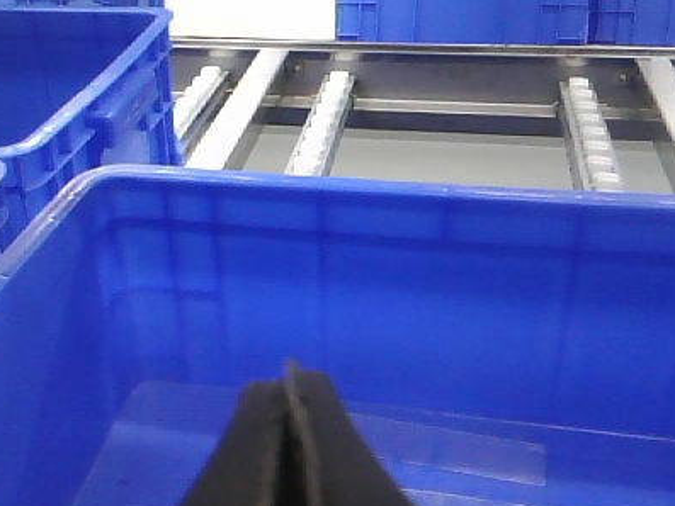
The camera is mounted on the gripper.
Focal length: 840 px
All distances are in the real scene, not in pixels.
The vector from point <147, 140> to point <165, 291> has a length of 9.5 in.
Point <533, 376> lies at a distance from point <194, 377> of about 8.5 in.
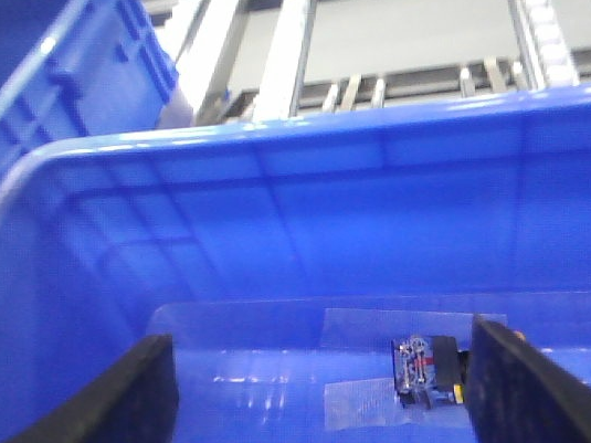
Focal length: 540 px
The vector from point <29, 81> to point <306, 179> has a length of 9.4 in.
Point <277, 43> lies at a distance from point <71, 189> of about 17.2 in.
